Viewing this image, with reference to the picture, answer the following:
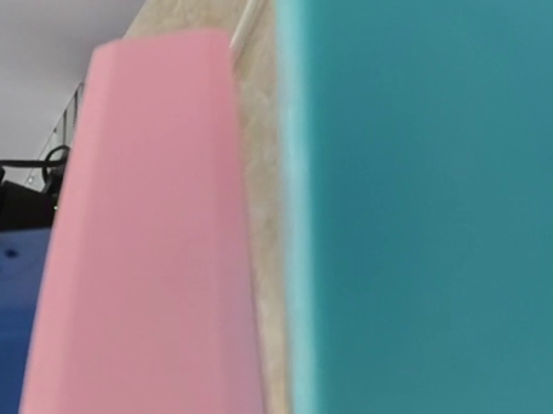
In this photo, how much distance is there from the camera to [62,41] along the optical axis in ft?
2.20

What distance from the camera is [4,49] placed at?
66.0 centimetres

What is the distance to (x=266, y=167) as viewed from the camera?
32.1 centimetres

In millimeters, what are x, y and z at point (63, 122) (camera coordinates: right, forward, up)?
(-256, 720, 102)

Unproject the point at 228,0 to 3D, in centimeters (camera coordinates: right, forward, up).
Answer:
(-3.5, 43.8, 15.0)

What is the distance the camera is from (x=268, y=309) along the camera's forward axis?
0.28 m

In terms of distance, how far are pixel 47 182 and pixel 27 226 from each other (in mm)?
95

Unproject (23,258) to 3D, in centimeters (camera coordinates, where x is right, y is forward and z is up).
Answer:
(-5.7, 13.3, -1.1)

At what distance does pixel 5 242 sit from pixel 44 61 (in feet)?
1.98

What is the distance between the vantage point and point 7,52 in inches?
26.17

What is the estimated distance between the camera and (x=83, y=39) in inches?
26.49

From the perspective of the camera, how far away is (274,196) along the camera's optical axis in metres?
0.30

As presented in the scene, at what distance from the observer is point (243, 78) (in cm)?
37.5

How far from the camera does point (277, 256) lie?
0.29 m
